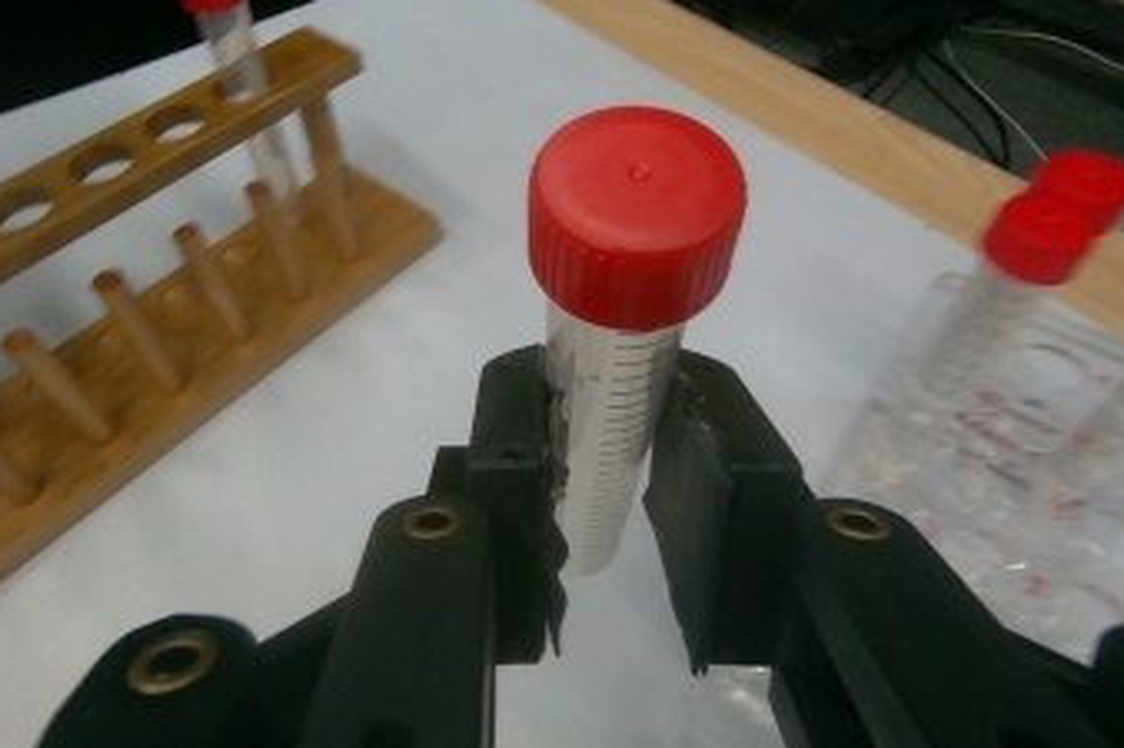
Q: Give the depth of the red screw cap near [1042, 231] relative to the camera. Use cm. Leave out the unit.
A: 15.7
Q: Could a parallel gripper set to 4.3 centimeters close around the red screw cap near [1042, 231]?
A: Yes
